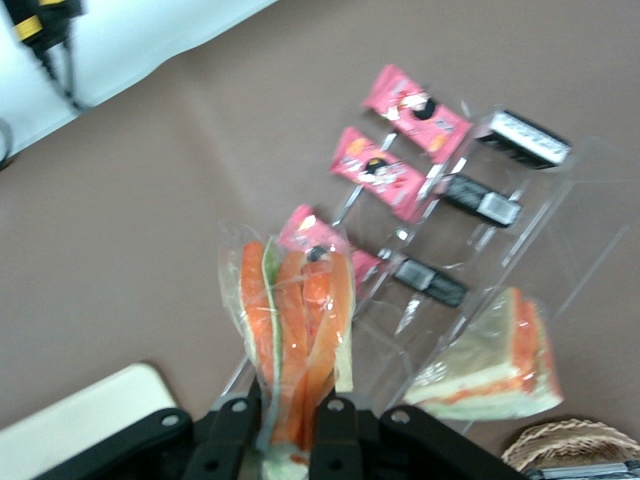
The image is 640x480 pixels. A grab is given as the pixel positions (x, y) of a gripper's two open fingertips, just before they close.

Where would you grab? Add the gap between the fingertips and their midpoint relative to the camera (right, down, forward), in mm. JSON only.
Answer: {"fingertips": [[459, 223], [485, 177]], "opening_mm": 54, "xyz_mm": [155, -42, 402]}

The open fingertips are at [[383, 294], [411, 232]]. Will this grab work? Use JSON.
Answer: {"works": true}

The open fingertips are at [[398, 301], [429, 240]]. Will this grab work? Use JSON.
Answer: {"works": true}

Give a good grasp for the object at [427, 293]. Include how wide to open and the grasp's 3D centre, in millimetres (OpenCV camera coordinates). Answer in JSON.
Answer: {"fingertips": [[413, 297], [436, 255]], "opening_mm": 52, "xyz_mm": [109, 39, 417]}

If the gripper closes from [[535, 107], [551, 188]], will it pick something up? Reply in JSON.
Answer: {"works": true}

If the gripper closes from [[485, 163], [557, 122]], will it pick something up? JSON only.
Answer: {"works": true}

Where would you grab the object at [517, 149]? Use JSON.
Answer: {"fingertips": [[504, 164], [530, 118]]}

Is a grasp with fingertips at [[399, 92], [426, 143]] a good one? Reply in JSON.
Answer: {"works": false, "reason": "too_narrow"}

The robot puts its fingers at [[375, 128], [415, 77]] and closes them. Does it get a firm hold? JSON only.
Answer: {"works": true}

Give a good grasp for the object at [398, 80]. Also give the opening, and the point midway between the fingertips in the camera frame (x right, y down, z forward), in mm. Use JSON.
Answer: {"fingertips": [[394, 141], [432, 94]], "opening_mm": 71, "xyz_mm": [109, -150, 471]}

